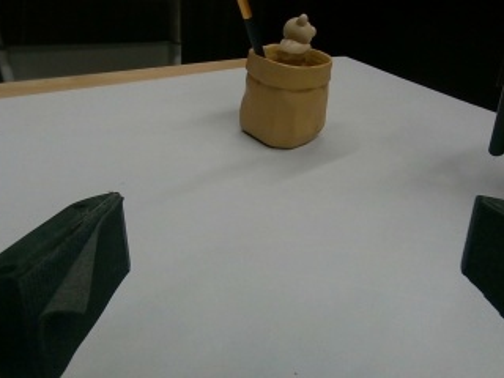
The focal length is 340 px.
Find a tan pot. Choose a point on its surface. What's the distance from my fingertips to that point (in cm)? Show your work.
Where the fingertips would meet: at (289, 212), depth ≈ 11.4 cm
Tan pot: at (284, 101), depth ≈ 29.0 cm
Forward = object depth − fingertip depth = 29.0 − 11.4 = 17.6 cm
Right of the fingertips ≈ 1.1 cm
Down from the fingertips ≈ -8.2 cm
Straight-line distance = √(forward² + right² + down²) = √(17.6² + 1.1² + (-8.2)²) = 19.4 cm
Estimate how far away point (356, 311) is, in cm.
18.6
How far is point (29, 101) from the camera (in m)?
0.335
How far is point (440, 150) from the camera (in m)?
0.366
